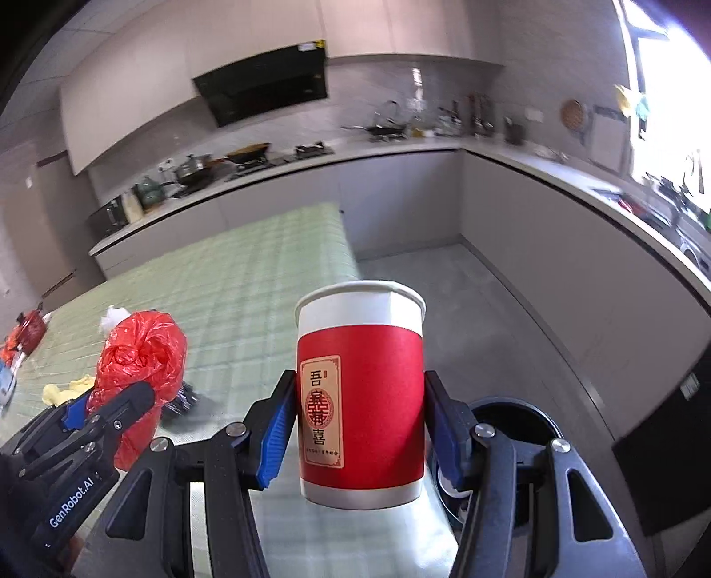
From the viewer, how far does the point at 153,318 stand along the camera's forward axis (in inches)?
5.67

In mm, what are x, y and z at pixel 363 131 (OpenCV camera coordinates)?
(39, -1355, 1800)

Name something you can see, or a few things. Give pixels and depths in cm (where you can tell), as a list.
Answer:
- dark round bin (511, 427): 41.2 cm
- black appliance (666, 449)

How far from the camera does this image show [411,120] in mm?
1705

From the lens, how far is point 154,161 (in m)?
1.546

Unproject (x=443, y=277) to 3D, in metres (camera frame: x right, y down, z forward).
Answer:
(0.556, -0.192, 1.723)

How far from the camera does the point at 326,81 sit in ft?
4.613

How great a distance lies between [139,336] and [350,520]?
185 mm

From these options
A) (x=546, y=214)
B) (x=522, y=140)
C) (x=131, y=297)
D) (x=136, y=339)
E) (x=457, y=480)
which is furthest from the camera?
(x=522, y=140)

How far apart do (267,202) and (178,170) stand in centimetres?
78.7

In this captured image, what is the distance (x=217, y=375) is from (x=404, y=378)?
24.4 cm

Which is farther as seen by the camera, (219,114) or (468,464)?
(219,114)

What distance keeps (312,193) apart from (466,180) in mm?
1029

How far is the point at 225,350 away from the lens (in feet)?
0.962

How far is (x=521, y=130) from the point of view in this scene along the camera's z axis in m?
1.392

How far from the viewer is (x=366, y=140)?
1779 mm

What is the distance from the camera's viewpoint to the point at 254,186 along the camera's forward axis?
57.40 inches
